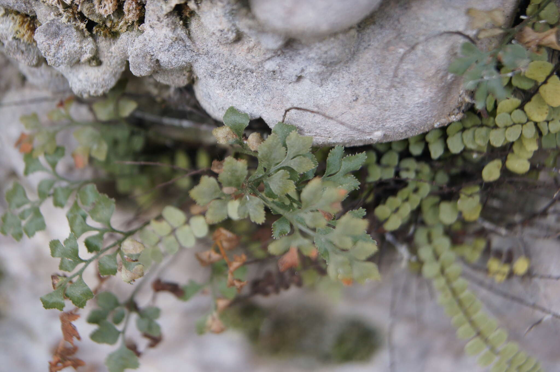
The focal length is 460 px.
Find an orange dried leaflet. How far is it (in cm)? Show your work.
Location: (69, 327)
Edges: (66, 312), (72, 345)
Size in the image = sqrt((72 - 66)^2 + (345 - 312)^2) = 34 px
Physical size: about 1.0 cm
Distance = focal length * physical size / size in the image = 460 * 1.0 / 34 = 13.5 cm
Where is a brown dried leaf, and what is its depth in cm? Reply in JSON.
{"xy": [485, 17], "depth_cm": 12.2}
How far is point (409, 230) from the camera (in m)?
0.18
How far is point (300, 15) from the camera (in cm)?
11.0
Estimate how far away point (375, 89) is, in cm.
13.1
